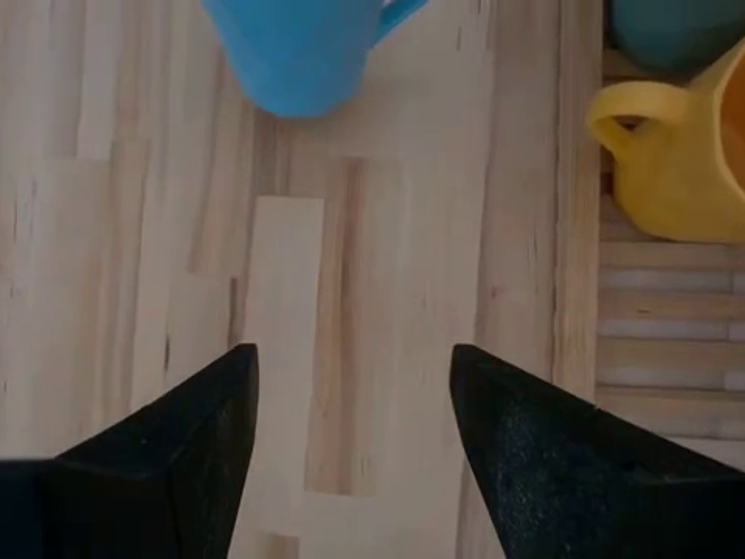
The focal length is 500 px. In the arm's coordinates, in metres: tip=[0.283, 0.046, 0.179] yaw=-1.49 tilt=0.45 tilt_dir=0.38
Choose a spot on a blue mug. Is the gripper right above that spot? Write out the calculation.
Blue mug: pixel (300, 44)
Going straight down, the gripper lands at: (381, 342)
Gap right in the image: about -0.029 m
Gap up in the image: about 0.124 m
Image right, in the arm's axes = (cos(yaw), sin(yaw)) = (cos(-1.49), sin(-1.49)) = (0.081, -0.997)
Image up, in the arm's axes = (-sin(yaw), cos(yaw)) = (0.997, 0.081)
Move = gap right * image right + gap up * image up = -0.029 * (0.081, -0.997) + 0.124 * (0.997, 0.081) = (0.121, 0.039) m
Goal = tip + move = (0.283, 0.046) + (0.121, 0.039) = (0.404, 0.085) m
Length of the move = sqrt(0.121^2 + 0.039^2) = 0.127 m
Lined up (within 0.02 m)? 0.127 >= 0.02, so no
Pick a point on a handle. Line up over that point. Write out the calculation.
Handle: pixel (647, 100)
Going straight down, the gripper lands at: (381, 342)
Gap right in the image: about 0.108 m
Gap up in the image: about 0.100 m
Image right, in the arm's axes = (cos(yaw), sin(yaw)) = (cos(-1.49), sin(-1.49)) = (0.081, -0.997)
Image up, in the arm's axes = (-sin(yaw), cos(yaw)) = (0.997, 0.081)
Move = gap right * image right + gap up * image up = 0.108 * (0.081, -0.997) + 0.100 * (0.997, 0.081) = (0.108, -0.100) m
Goal = tip + move = (0.283, 0.046) + (0.108, -0.100) = (0.391, -0.054) m
Length of the move = sqrt(0.108^2 + (-0.100)^2) = 0.147 m
Lined up before moving (within 0.02 m)? 0.147 >= 0.02, so no
